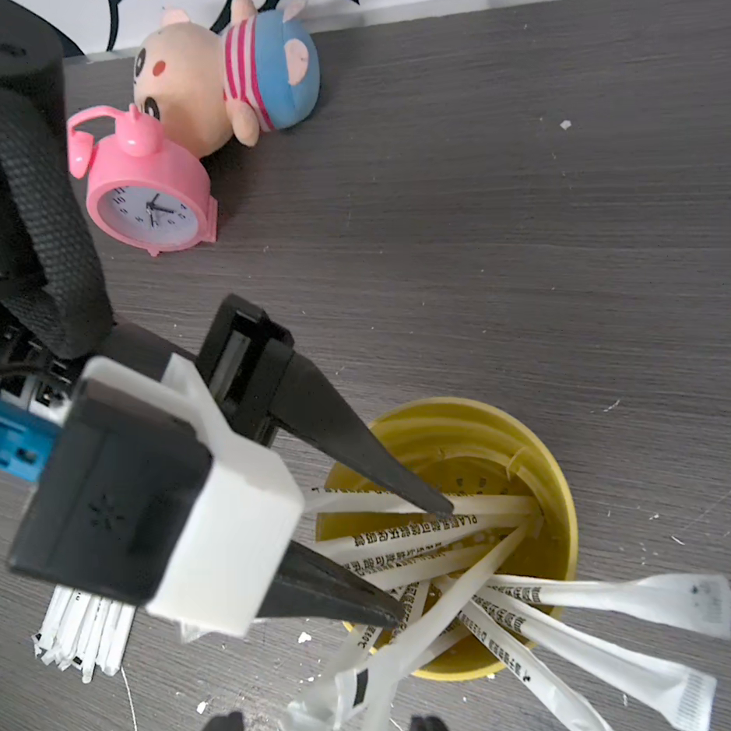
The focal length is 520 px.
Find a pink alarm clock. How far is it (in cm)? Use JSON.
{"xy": [151, 202], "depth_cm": 45.8}
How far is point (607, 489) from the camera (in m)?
0.348
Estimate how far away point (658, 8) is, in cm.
39.7
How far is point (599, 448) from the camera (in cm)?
35.5
